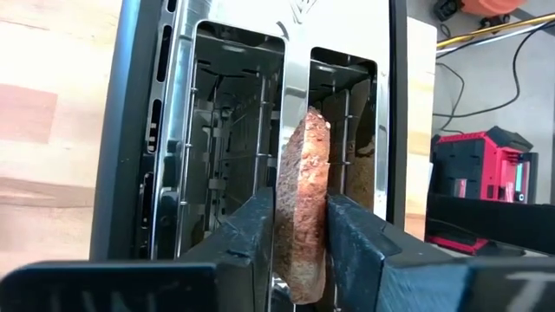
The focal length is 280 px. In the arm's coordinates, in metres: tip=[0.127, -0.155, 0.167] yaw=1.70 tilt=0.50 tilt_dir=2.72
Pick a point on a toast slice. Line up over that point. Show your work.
Toast slice: pixel (303, 199)
Where the gripper would land: (304, 203)
Gap right in the image ≈ -0.004 m
Gap up in the image ≈ 0.002 m
Image right, in the arm's axes = (cos(yaw), sin(yaw)) = (cos(1.70), sin(1.70)) = (-0.129, 0.992)
Image up, in the arm's axes = (-sin(yaw), cos(yaw)) = (-0.992, -0.129)
Move = gap right × image right + gap up × image up = -0.004 × (-0.129, 0.992) + 0.002 × (-0.992, -0.129) = (-0.001, -0.004) m
Target = tip + move = (0.127, -0.155) + (-0.001, -0.004) = (0.126, -0.159) m
Length of the move = √((-0.001)² + (-0.004)²) = 0.004 m
Lined up to begin with (within 0.02 m)? 0.004 < 0.02, so yes
